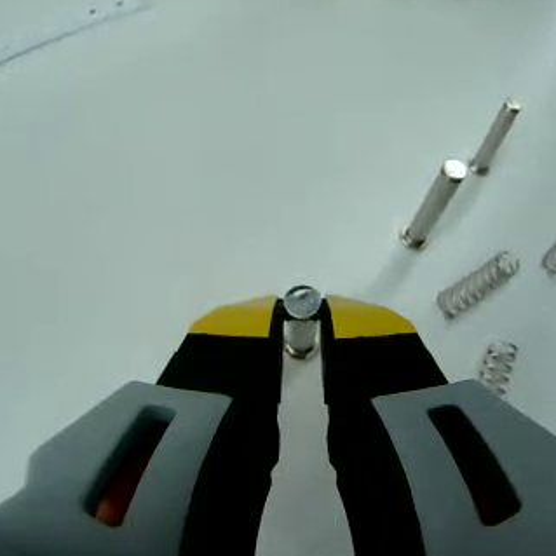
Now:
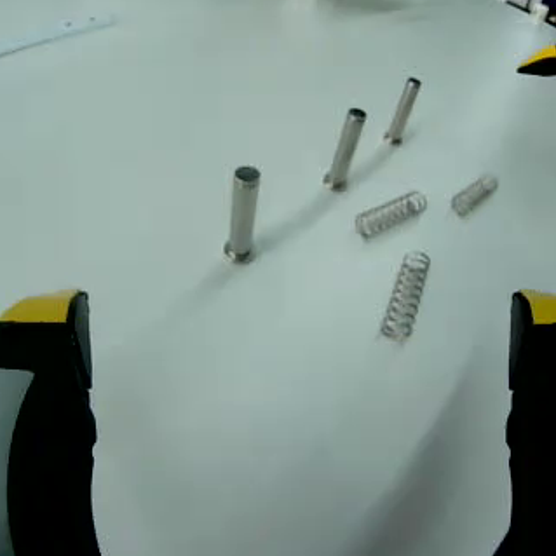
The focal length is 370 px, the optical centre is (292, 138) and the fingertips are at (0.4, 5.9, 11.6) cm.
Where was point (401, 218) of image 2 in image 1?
[490, 287]
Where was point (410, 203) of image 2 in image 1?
[500, 268]
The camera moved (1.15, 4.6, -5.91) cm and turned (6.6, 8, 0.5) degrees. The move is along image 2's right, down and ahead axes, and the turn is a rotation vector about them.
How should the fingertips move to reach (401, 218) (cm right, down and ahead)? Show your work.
Match in image 1: (490, 287)
Lens distortion: too large to triangulate
Depth ~ 22.6 cm
Right of the camera ~ 7.0 cm
Down from the camera ~ 5.1 cm
From the fingertips = (right, down, depth) - fingertips = (7.0, 5.1, 22.6) - (0.4, 5.9, 11.6) = (6.6, -0.8, 11.0) cm
Between the fingers? no
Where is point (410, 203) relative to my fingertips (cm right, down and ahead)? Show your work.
Match in image 1: (500, 268)
Lens distortion: too large to triangulate
Depth ~ 23.1 cm
Right of the camera ~ 7.7 cm
Down from the camera ~ 4.2 cm
From the fingertips = (right, down, depth) - fingertips = (7.7, 4.2, 23.1) - (0.4, 5.9, 11.6) = (7.3, -1.7, 11.5) cm
Between the fingers? no
